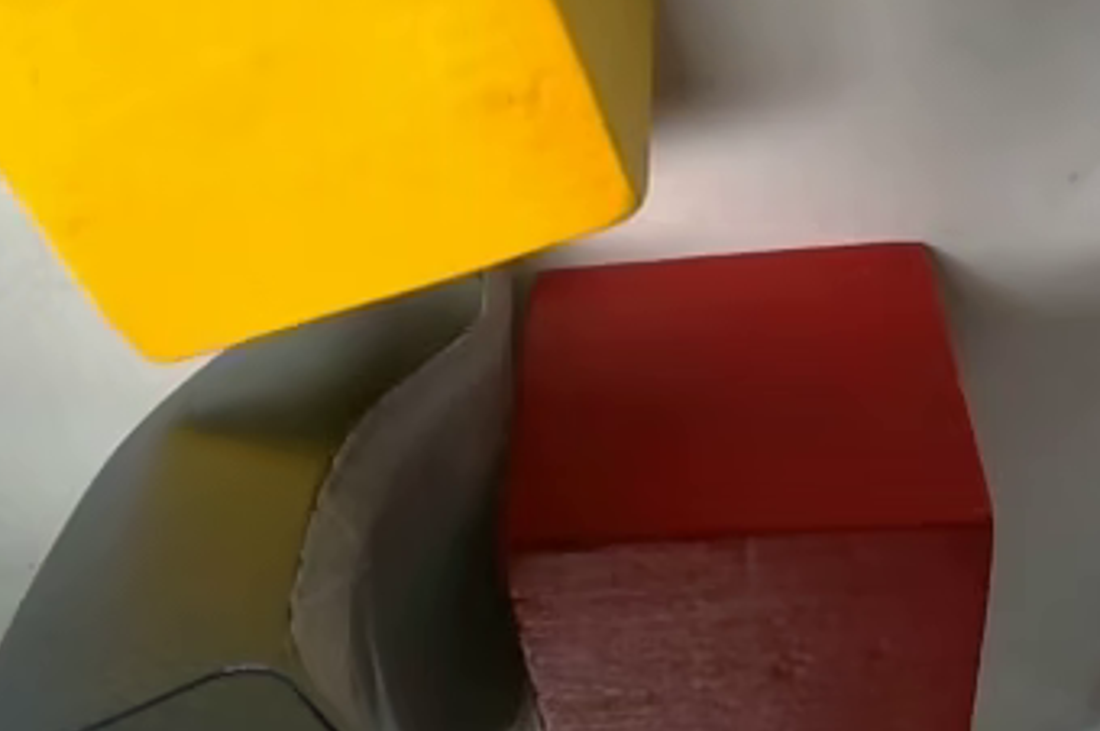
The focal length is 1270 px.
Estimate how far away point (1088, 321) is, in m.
0.13
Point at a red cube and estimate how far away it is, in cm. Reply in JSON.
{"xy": [745, 486], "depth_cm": 10.7}
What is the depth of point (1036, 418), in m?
0.14
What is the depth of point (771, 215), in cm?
12.8
